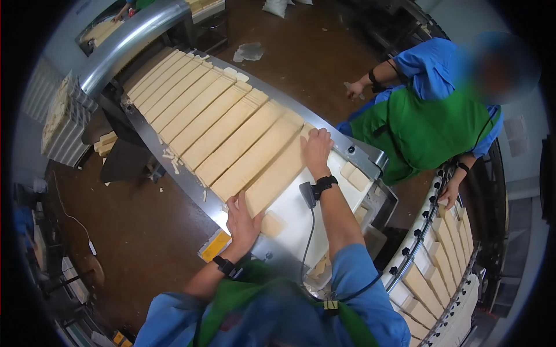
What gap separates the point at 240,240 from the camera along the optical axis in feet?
1.454

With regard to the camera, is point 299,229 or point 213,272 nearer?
point 213,272

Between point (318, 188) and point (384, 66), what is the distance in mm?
645

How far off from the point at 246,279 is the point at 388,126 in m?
0.794

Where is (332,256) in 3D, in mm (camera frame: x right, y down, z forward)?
(108, 172, 360)

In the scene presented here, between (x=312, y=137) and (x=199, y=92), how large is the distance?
495 mm

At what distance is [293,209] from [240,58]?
6.869 ft

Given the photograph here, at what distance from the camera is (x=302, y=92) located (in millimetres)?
1841

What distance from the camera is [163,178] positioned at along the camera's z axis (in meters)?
1.417

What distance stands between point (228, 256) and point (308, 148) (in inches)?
14.97

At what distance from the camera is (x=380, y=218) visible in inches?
62.77

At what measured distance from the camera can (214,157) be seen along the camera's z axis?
0.552 metres

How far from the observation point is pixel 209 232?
1.328 m

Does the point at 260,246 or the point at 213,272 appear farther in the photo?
the point at 260,246

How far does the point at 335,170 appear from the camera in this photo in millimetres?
629

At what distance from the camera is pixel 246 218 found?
1.563 ft

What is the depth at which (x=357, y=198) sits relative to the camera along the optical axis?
2.027 feet

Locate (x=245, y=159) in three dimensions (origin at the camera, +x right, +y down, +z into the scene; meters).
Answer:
(-0.121, -0.063, 0.555)

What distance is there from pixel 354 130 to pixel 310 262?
27.70 inches

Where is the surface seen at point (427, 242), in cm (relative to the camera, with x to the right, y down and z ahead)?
(73.5, 32.2, 65.3)

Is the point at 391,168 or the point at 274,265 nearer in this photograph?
the point at 274,265

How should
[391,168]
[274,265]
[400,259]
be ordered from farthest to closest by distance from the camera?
[391,168]
[400,259]
[274,265]

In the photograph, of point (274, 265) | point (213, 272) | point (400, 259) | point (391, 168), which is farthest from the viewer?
point (391, 168)
